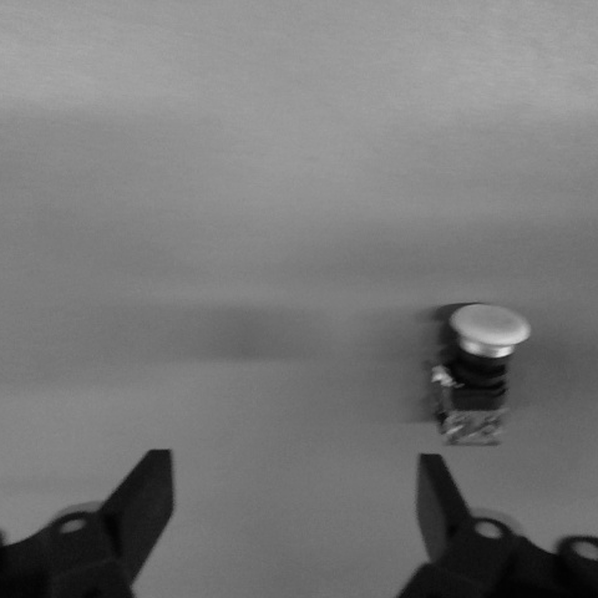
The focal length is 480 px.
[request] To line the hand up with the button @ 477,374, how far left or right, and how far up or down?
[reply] You'd go 3.6 inches to the right and 0.7 inches up.
